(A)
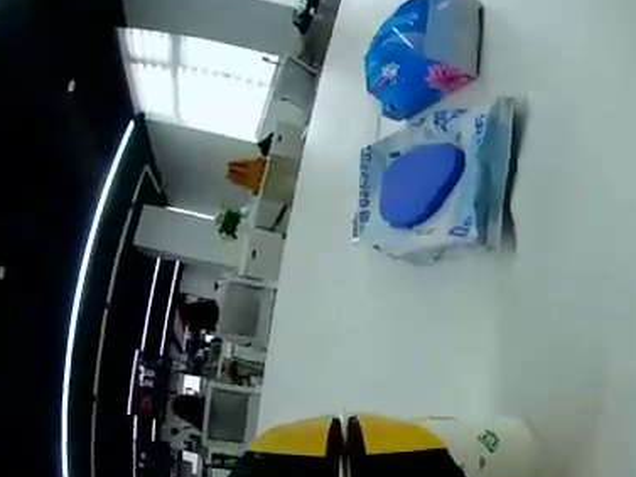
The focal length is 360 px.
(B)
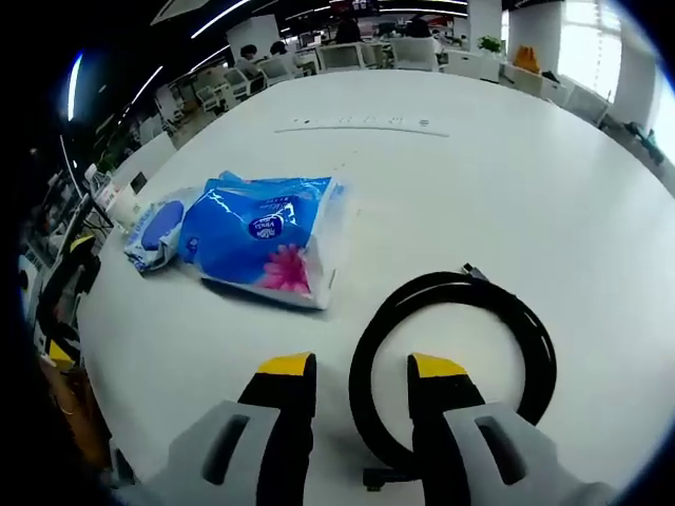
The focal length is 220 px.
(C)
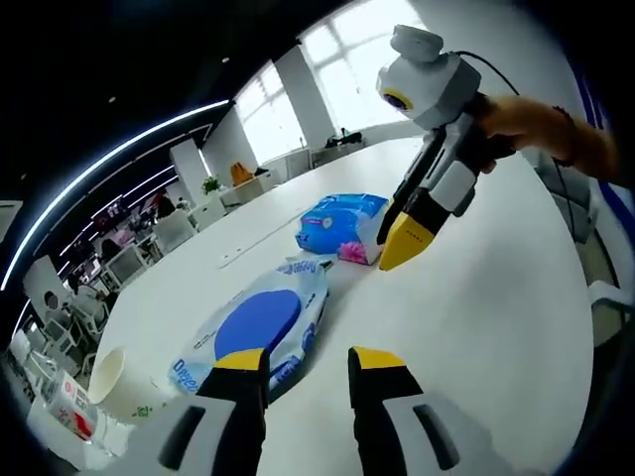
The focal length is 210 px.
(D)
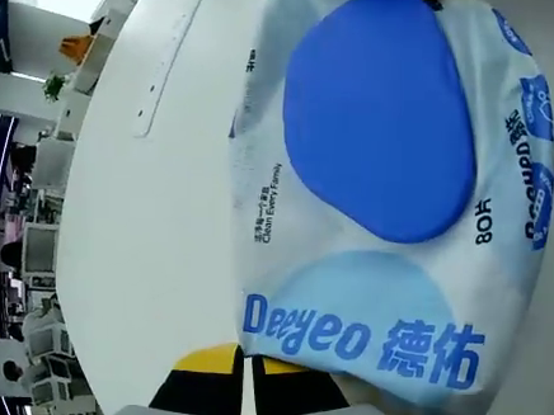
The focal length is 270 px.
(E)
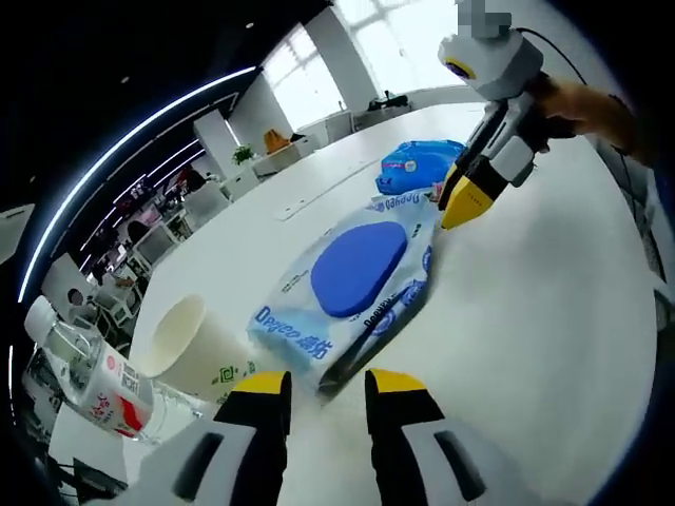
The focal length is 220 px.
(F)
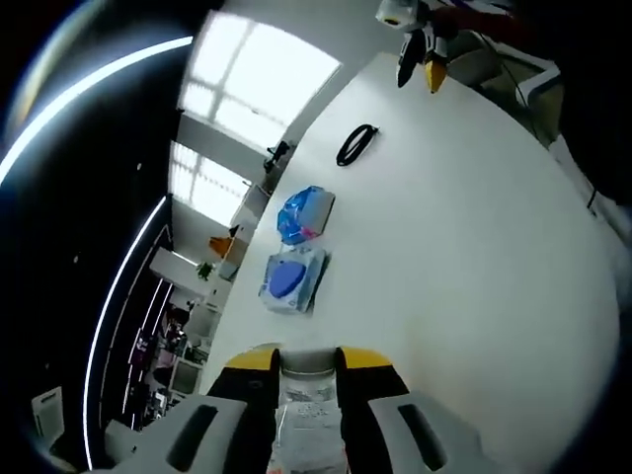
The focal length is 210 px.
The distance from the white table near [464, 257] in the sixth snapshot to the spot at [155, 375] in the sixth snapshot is 398.7 centimetres.
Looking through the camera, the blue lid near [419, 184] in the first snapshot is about 29.1 centimetres away.
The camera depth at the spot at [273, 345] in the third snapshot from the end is 8.2 centimetres.
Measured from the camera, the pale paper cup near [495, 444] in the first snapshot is 12.4 centimetres away.
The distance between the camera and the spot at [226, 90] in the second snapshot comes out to 226.5 centimetres.
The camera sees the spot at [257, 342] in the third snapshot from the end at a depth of 9.0 centimetres.
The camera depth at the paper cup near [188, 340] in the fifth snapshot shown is 10.8 centimetres.
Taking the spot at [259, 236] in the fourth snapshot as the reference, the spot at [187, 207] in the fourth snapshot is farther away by 9.6 centimetres.
